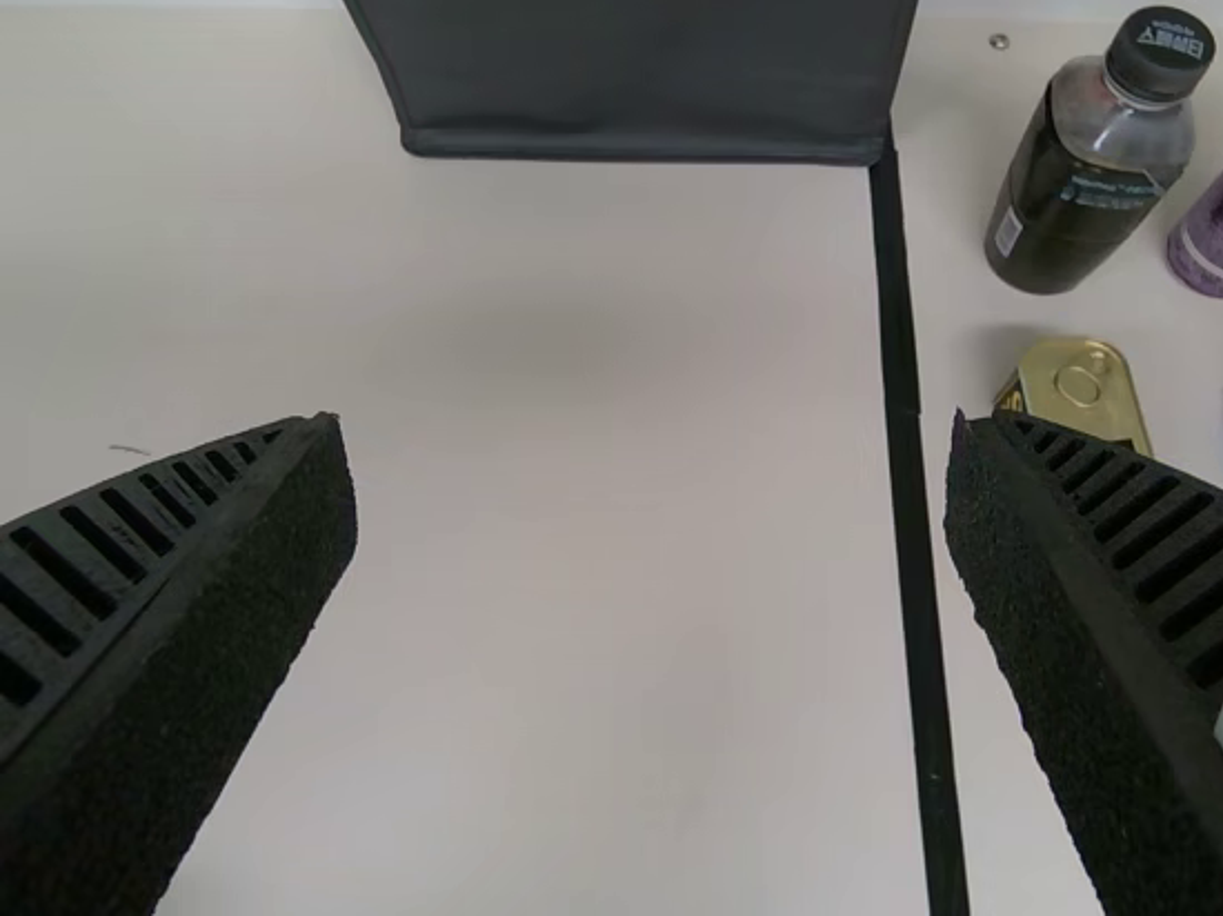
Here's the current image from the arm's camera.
Question: The dark bottle narrower than 30 millimeters?
Answer: nope

Question: Which way in the image, up or down, should the robot move the dark bottle to put it at the SPAM tin at (1079, 390)?
Answer: down

Question: Which side of the image should the dark bottle move toward to become horizontally centred?
Answer: left

